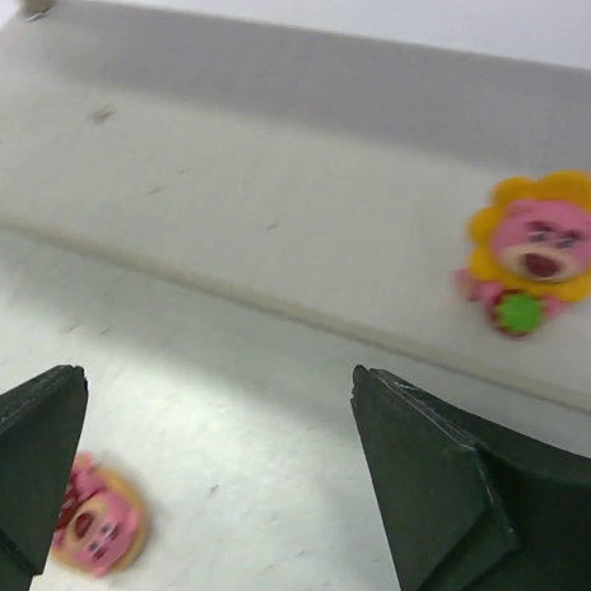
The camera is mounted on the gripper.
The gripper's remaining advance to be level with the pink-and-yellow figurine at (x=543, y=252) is 5.5 cm.
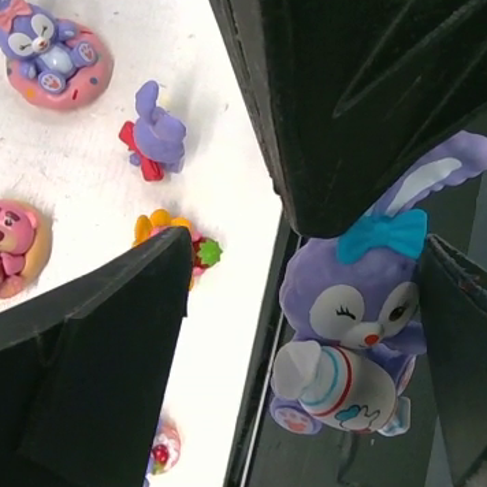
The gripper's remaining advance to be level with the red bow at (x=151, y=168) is 14.4 cm.
